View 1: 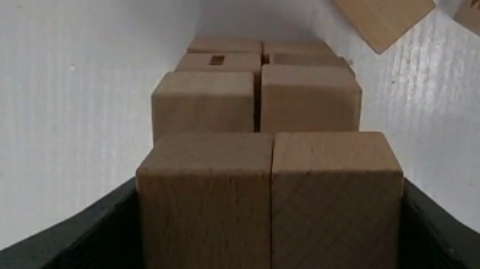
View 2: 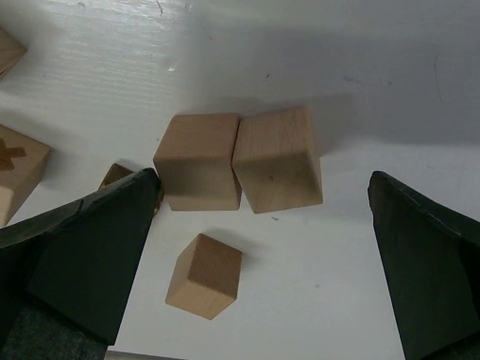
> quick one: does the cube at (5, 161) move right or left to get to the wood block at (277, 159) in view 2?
right
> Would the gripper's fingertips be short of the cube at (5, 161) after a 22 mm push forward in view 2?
no
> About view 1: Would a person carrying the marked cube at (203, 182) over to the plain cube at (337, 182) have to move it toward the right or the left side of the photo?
right
